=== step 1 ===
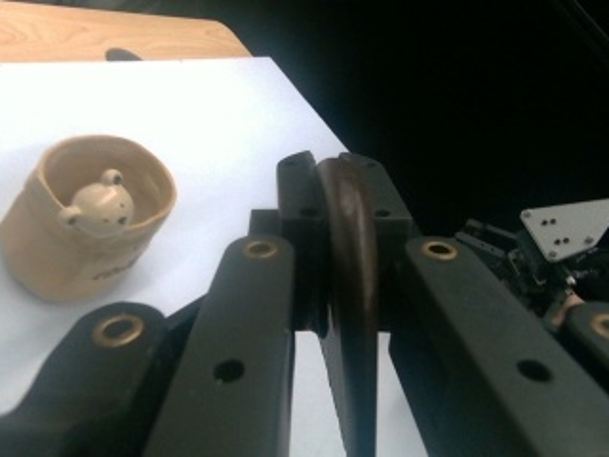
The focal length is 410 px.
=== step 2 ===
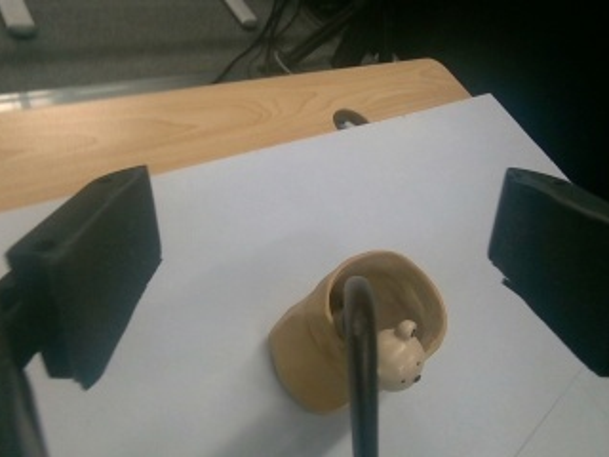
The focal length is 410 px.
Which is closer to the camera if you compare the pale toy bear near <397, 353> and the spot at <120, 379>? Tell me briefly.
Closer: the pale toy bear near <397, 353>

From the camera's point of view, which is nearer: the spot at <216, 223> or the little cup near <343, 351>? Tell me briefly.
The little cup near <343, 351> is the nearer one.

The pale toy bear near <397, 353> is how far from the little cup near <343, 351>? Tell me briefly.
Straight line: 3.0 cm.

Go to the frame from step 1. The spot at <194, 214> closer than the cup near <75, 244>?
No.

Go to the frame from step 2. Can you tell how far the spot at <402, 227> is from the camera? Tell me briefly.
37.1 cm or so.

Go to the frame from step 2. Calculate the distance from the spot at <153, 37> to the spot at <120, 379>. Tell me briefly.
140.7 cm

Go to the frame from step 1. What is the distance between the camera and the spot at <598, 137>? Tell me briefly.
Maybe 100.8 cm.

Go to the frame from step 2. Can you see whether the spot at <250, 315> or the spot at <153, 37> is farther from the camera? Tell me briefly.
The spot at <153, 37>, by depth.

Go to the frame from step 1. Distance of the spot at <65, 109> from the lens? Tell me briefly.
The spot at <65, 109> sits about 33.7 cm away.

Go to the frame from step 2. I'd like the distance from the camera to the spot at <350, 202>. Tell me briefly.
Approximately 36.2 cm.

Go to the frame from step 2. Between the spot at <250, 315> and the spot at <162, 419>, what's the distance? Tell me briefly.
Somewhere around 8.1 cm.

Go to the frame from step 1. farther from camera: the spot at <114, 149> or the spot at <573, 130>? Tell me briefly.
The spot at <573, 130> is deeper.

